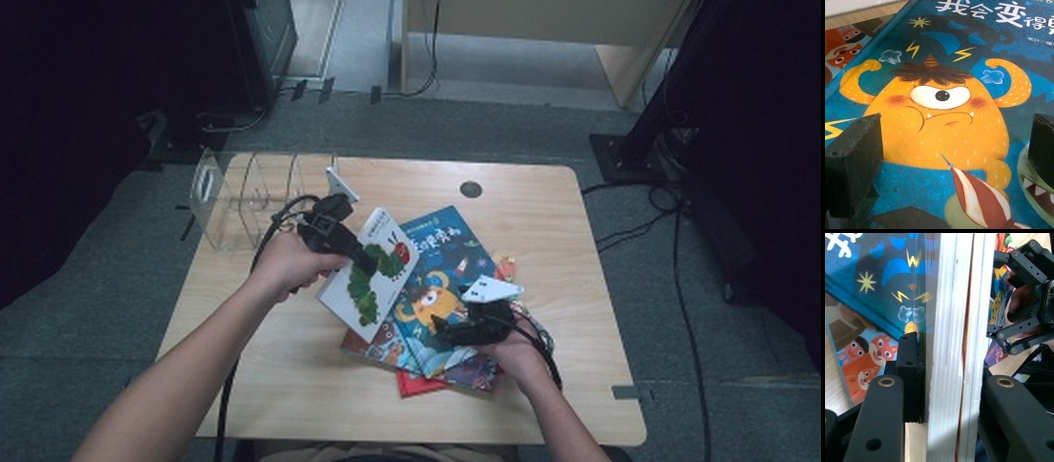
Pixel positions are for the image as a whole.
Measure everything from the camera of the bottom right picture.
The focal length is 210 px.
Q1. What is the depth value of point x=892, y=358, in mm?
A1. 208

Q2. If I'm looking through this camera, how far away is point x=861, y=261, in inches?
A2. 6.6

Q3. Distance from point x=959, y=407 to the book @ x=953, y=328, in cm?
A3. 2.7

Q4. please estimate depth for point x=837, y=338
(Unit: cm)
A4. 16.8

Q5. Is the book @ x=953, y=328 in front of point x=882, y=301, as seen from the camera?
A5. yes

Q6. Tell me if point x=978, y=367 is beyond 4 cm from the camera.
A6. yes

